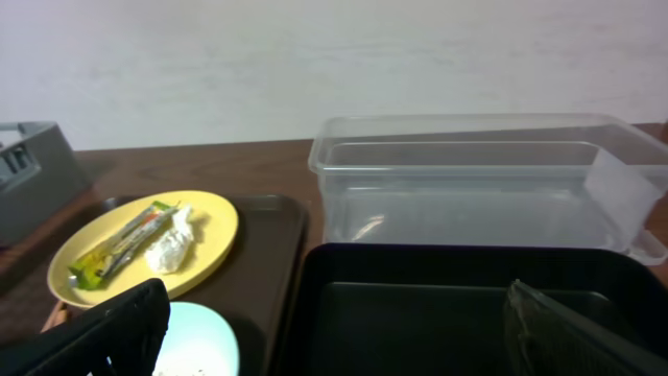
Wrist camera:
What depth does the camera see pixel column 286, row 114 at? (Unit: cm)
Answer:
about 59 centimeters
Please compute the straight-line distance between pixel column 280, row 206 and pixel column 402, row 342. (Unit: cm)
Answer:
about 23 centimeters
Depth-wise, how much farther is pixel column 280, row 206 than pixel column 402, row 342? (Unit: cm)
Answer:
about 17 centimeters
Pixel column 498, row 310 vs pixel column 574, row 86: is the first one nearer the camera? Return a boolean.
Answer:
true
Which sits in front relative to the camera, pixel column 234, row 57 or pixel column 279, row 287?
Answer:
pixel column 279, row 287
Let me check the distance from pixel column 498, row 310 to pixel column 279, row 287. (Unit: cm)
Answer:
about 19 centimeters
